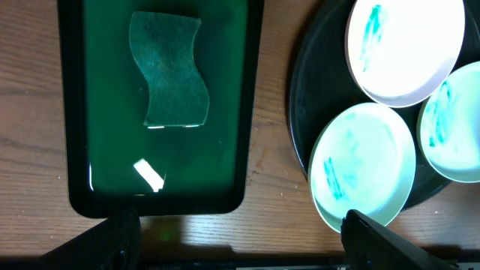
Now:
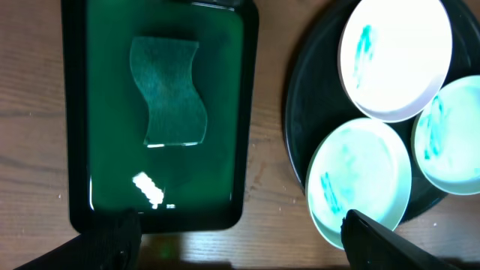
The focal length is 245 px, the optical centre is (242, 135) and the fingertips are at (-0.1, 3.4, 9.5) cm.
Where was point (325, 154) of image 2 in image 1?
[329, 139]
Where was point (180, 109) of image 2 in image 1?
[181, 90]
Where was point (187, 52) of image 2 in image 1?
[189, 29]
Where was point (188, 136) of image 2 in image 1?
[189, 117]
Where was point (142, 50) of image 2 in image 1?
[141, 26]
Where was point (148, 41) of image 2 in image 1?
[148, 16]
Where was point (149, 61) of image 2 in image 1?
[149, 38]
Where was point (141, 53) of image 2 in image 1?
[141, 29]
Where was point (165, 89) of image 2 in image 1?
[166, 68]
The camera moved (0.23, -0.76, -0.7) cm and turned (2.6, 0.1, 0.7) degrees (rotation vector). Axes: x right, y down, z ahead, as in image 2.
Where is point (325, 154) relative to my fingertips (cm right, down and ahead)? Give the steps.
Same point in image 1: (329, 139)
Lens distortion: small
With the camera's turn undone = (329, 139) rotated by (-2.6, -0.1, -0.7) degrees = (329, 149)
Disparity in y = 149 - 154 = -5 px, too small to triangulate
Estimated depth ≈ 33.8 cm
Right of the camera ≈ 11.6 cm
Down from the camera ≈ 2.6 cm
From the fingertips = (right, down, depth) - fingertips = (11.6, 2.6, 33.8) - (-0.1, 3.4, 9.5) = (11.7, -0.8, 24.3) cm
Would closing now pinch that exact spot? no
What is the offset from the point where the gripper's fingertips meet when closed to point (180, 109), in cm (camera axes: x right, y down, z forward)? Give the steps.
Same point in image 1: (181, 90)
Lens distortion: small
With the camera's turn undone = (181, 90) rotated by (-2.6, -0.1, -0.7) degrees = (181, 102)
Disparity in y = 102 - 109 = -7 px, too small to triangulate
Estimated depth ≈ 26.9 cm
Right of the camera = (x - centre x) × depth / focal length = (180 - 242) × 26.9 / 245 = -6.8 cm
Down from the camera = (y - centre y) × depth / focal length = (109 - 135) × 26.9 / 245 = -2.9 cm
From the fingertips = (right, down, depth) - fingertips = (-6.8, -2.9, 26.9) - (-0.1, 3.4, 9.5) = (-6.7, -6.3, 17.4) cm
Would closing now pinch that exact spot? no
